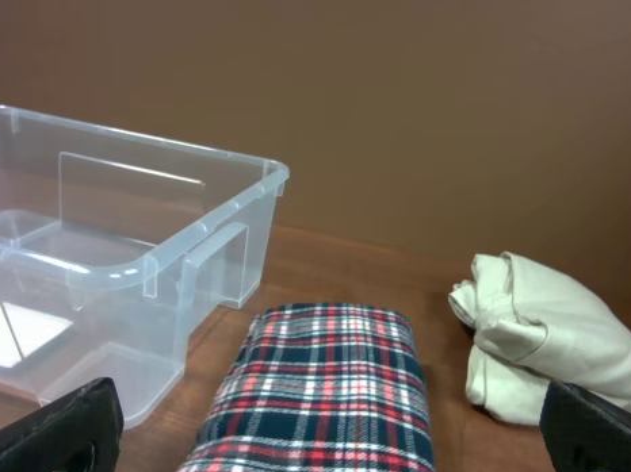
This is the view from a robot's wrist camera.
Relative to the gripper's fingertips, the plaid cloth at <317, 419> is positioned 15 millimetres to the left, 130 millimetres down and 118 millimetres forward.
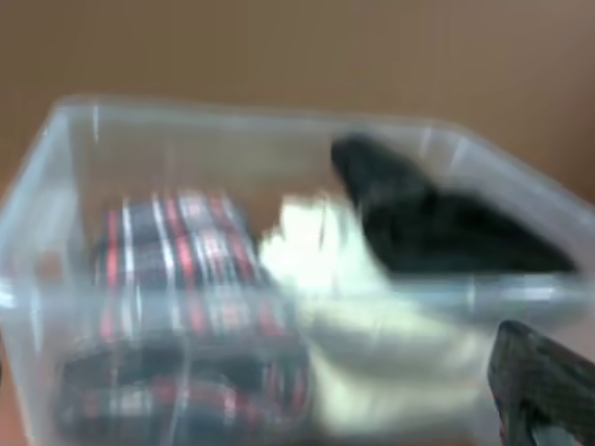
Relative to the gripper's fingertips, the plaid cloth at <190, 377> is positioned 28 millimetres to the left, 129 millimetres down and 107 millimetres forward.
